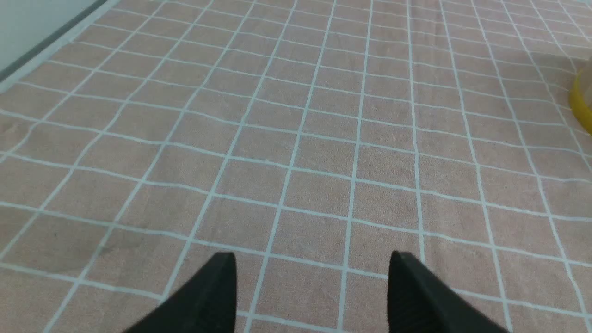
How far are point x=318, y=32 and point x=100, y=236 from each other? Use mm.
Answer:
317 millimetres
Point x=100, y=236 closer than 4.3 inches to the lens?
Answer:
nope
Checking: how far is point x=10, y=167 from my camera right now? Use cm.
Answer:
27.0 centimetres
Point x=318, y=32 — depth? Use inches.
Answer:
17.9 inches
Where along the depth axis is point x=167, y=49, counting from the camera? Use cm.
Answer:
39.7 centimetres
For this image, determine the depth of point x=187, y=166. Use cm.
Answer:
28.6 centimetres
